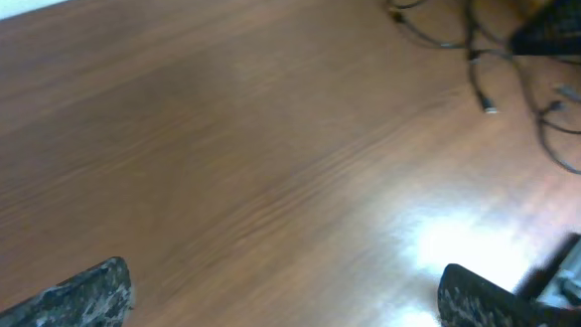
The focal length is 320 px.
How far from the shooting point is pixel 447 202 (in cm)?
51.7

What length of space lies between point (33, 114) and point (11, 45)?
10.3 centimetres

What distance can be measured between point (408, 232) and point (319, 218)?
14.3 cm

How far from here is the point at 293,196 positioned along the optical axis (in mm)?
453

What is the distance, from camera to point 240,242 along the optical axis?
16.43 inches

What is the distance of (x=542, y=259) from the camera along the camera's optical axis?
535mm

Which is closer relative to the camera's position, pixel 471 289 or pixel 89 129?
pixel 471 289

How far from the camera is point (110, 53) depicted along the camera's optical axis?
44.5 centimetres

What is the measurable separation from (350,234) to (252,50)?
31.6cm

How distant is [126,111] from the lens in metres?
0.428

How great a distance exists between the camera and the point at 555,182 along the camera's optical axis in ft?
1.941

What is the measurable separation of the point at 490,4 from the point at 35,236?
0.900 metres

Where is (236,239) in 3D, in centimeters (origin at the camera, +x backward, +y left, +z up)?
(-41.8, 6.9, -9.8)

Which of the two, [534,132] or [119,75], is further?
[534,132]

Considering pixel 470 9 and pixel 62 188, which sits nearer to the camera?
pixel 62 188

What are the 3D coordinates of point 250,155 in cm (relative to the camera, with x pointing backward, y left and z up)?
(-45.4, 5.6, 1.1)

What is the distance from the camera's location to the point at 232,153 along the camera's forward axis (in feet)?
1.471
